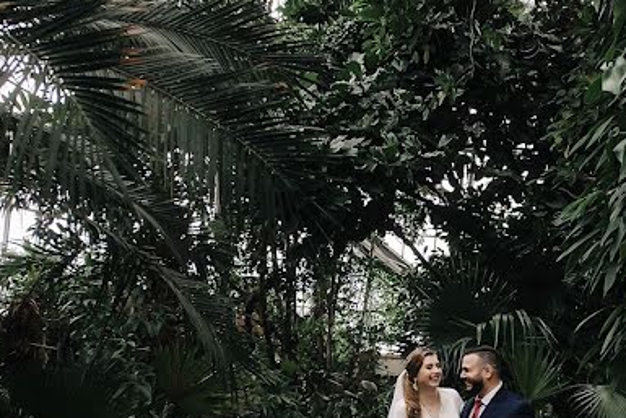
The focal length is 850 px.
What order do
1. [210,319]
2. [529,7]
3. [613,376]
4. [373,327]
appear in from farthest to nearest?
[373,327]
[529,7]
[210,319]
[613,376]

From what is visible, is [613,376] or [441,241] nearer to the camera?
[613,376]

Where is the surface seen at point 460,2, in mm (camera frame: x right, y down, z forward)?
(1193, -1631, 6890)

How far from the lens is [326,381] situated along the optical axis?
9.40m

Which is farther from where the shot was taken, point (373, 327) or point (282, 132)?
point (373, 327)

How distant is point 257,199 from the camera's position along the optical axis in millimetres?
3355

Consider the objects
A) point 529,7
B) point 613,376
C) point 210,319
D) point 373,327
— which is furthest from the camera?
point 373,327

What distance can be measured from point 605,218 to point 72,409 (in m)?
2.14

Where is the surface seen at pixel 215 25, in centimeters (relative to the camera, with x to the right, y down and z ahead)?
(-39, -76, 383)

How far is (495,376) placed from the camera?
13.5ft

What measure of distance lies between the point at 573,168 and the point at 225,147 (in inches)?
58.0

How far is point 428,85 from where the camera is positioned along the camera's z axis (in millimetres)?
7052

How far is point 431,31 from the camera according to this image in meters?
6.88

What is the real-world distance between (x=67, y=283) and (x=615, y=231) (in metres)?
6.31

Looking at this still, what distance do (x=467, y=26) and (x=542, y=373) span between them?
3.12 meters

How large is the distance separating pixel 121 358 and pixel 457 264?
9.26ft

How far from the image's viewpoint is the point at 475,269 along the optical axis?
6.46 metres

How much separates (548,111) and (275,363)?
3.85 meters

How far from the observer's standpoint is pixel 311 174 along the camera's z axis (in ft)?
11.4

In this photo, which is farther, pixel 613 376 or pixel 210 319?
pixel 210 319

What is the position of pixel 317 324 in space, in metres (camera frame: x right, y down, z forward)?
(0.07, 1.36, 10.06)

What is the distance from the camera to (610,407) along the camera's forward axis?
15.2 feet

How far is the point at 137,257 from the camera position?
4157 millimetres
